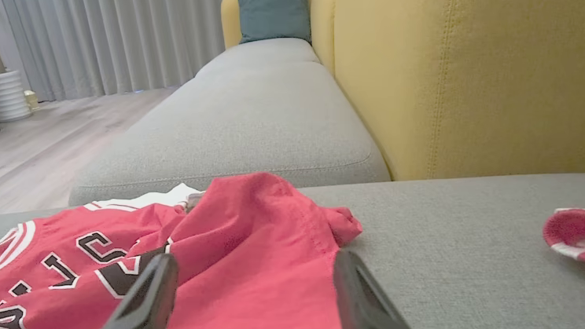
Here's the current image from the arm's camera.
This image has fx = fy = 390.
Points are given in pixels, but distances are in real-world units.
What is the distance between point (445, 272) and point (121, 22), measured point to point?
394.8 centimetres

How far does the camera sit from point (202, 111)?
87.0 centimetres

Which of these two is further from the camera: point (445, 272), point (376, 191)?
point (376, 191)

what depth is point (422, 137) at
58.6 centimetres

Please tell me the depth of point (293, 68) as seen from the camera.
136.6 centimetres

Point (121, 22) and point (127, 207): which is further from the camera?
point (121, 22)

